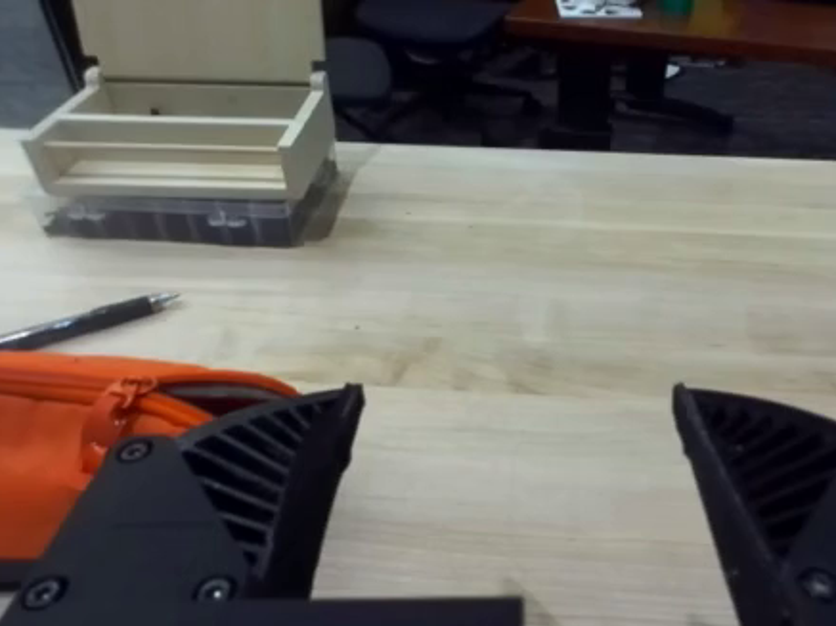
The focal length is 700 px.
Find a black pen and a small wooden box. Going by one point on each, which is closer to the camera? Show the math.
Black pen: pixel (131, 309), depth ~ 44.3 cm
Small wooden box: pixel (194, 121), depth ~ 49.1 cm
Compare the depths: 44.3 < 49.1
Closer to the camera: black pen
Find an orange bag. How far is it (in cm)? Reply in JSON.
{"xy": [12, 420], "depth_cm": 27.5}
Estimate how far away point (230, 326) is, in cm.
44.2
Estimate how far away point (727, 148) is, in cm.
260.6
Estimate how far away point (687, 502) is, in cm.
34.6
